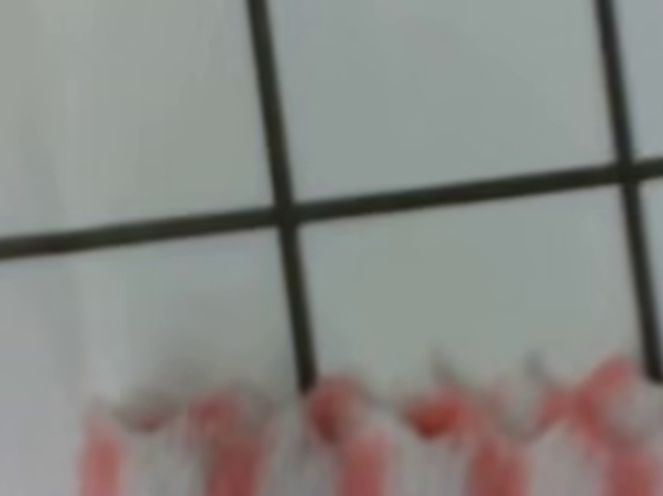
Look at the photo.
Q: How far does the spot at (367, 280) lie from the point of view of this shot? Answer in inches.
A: 6.2 in from the camera.
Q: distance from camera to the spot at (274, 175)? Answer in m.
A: Maybe 0.159 m.
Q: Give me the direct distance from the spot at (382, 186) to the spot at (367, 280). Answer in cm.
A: About 1.2 cm.
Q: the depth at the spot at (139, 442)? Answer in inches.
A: About 5.8 in from the camera.
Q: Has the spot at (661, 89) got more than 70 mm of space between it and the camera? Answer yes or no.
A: Yes
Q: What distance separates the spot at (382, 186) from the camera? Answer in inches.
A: Estimated at 6.3 in.
